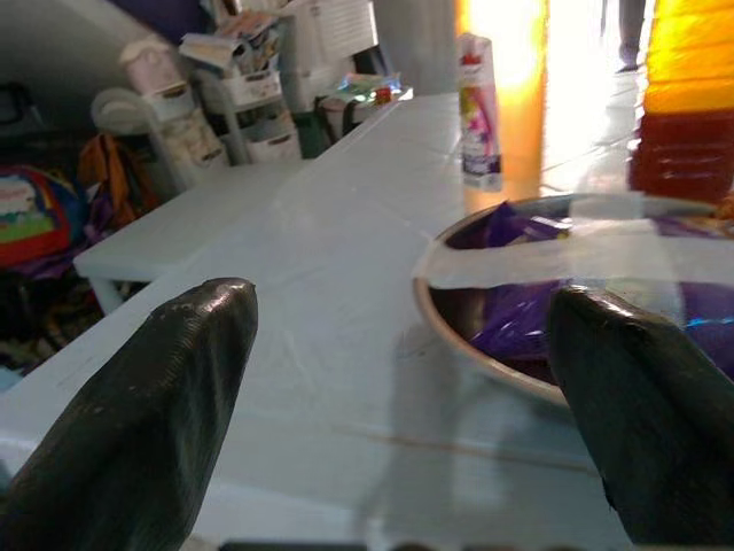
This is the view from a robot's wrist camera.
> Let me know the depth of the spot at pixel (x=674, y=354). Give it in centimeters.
around 6.4 centimeters
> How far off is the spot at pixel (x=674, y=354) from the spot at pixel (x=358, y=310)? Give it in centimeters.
around 19.6 centimeters
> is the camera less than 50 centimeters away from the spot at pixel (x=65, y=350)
yes
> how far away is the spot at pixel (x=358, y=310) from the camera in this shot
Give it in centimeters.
around 25.4 centimeters
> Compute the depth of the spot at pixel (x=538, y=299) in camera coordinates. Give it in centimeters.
around 17.9 centimeters
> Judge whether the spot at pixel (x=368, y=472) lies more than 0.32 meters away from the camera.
no
